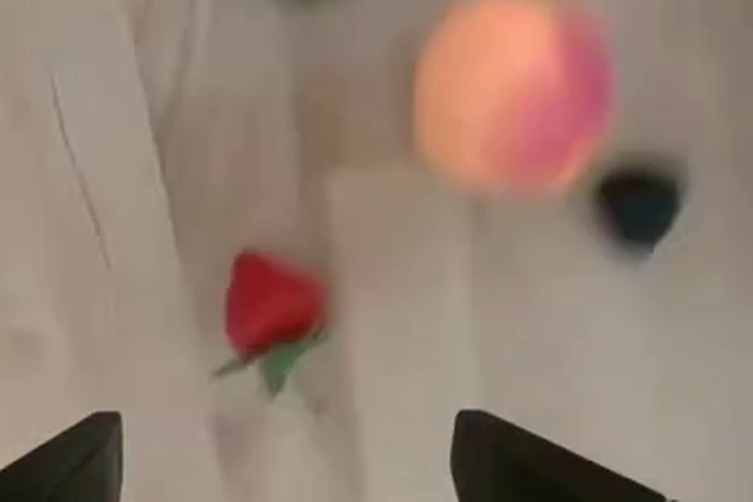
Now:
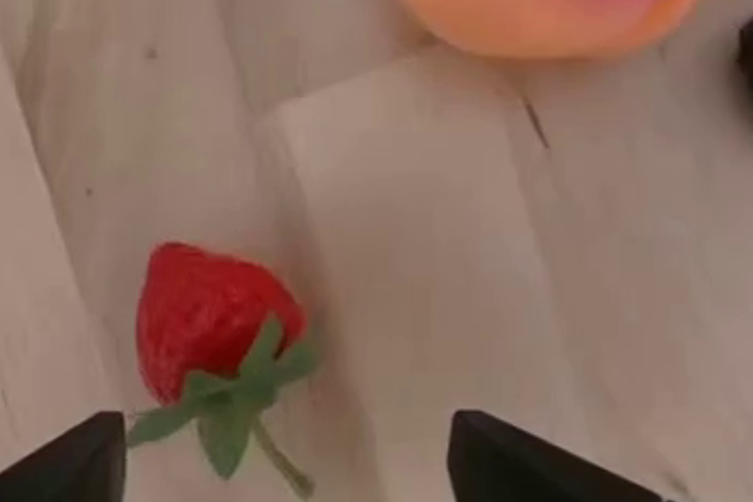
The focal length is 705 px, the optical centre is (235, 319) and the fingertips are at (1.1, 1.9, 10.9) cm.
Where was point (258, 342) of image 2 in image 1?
[304, 331]
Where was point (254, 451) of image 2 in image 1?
[289, 385]
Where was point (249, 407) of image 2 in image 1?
[289, 357]
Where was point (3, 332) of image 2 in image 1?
[124, 286]
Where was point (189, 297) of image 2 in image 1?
[262, 296]
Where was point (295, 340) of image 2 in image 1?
[323, 330]
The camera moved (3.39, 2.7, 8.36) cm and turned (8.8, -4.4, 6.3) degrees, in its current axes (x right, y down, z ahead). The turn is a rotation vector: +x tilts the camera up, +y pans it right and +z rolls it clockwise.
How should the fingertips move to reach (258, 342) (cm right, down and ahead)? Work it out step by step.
Match in image 1: (304, 331)
Lens distortion: small
With the camera's turn undone = (304, 331) rotated by (-8.8, 4.4, -6.3) degrees = (367, 430)
Disparity in x = 367 - 258 = 109 px
Pixels from centre = 367 - 235 = 132 px
Depth = (focal length * move right - pixels from centre * move ahead) / disparity = (705 * 3.39 - 132 * 8.36) / 109 = (2389.95 - 1103.52) / 109 = 1286.43 / 109 = 11.8 cm
Right of the camera = (x - centre x) * depth / focal length = (258 - 235) * 11.8 / 705 = 0.4 cm
Down from the camera = (y - centre y) * depth / focal length = (342 - 319) * 11.8 / 705 = 0.4 cm
Offset = (right, down, depth) - fingertips = (0.4, 0.4, 11.8) - (1.1, 1.9, 10.9) = (-0.7, -1.5, 0.9) cm
If I closed now, would that point be between the fingertips? maybe
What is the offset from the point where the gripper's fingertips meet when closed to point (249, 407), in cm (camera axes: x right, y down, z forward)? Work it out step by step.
Match in image 1: (289, 357)
Lens distortion: small
With the camera's turn undone = (289, 357) rotated by (-8.8, 4.4, -6.3) degrees = (356, 459)
Disparity in x = 356 - 249 = 107 px
Pixels from centre = 356 - 235 = 121 px
Depth = (focal length * move right - pixels from centre * move ahead) / disparity = (705 * 3.39 - 121 * 8.36) / 107 = (2389.95 - 1011.56) / 107 = 1378.39 / 107 = 12.9 cm
Right of the camera = (x - centre x) * depth / focal length = (249 - 235) * 12.9 / 705 = 0.3 cm
Down from the camera = (y - centre y) * depth / focal length = (407 - 319) * 12.9 / 705 = 1.6 cm
Offset = (right, down, depth) - fingertips = (0.3, 1.6, 12.9) - (1.1, 1.9, 10.9) = (-0.8, -0.3, 2.0) cm
If I closed now, would that point be between the fingertips? no
